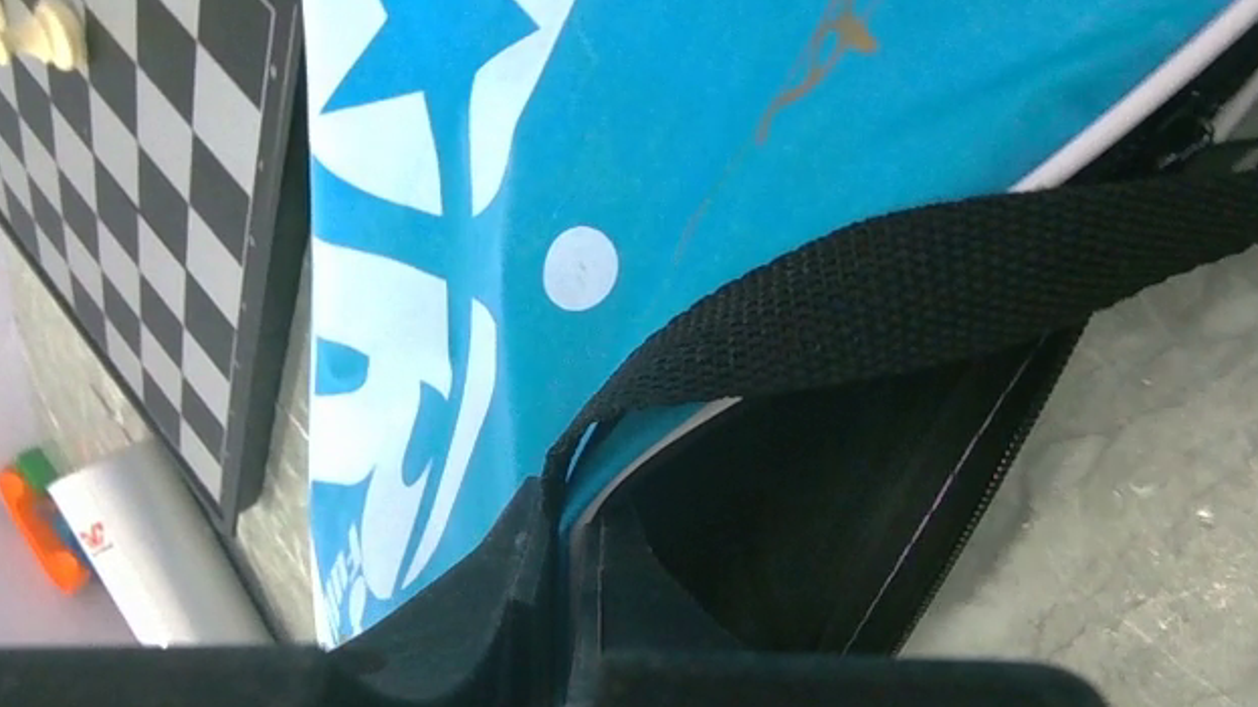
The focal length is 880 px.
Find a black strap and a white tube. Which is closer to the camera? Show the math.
Black strap: pixel (941, 281), depth ≈ 10.7 cm
White tube: pixel (126, 503), depth ≈ 49.7 cm
Compare the depths: 10.7 < 49.7
Answer: black strap
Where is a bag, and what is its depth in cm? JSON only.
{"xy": [633, 93], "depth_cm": 17.5}
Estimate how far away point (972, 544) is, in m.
0.18
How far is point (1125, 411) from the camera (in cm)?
15.3
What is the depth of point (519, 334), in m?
0.20
